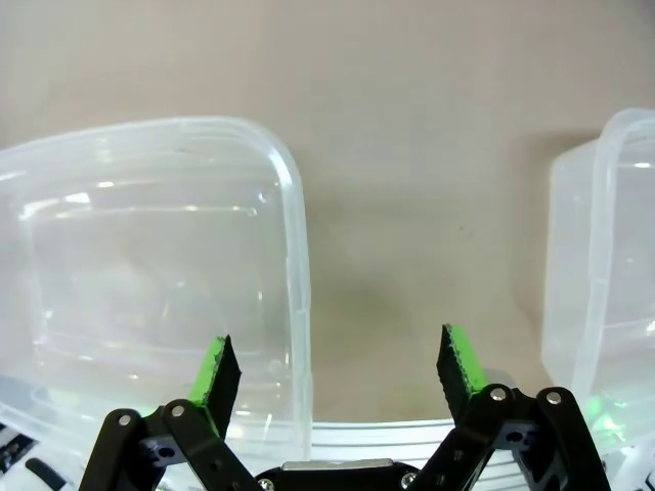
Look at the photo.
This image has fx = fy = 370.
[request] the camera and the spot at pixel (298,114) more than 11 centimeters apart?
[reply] yep
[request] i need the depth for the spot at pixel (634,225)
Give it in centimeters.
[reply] 22.6 centimeters
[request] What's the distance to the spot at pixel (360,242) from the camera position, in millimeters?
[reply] 247 millimeters
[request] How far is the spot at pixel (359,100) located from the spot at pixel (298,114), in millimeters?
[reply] 41 millimeters
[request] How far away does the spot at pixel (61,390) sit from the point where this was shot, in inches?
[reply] 12.0 inches
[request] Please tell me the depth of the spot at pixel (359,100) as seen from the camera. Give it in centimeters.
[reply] 22.9 centimeters
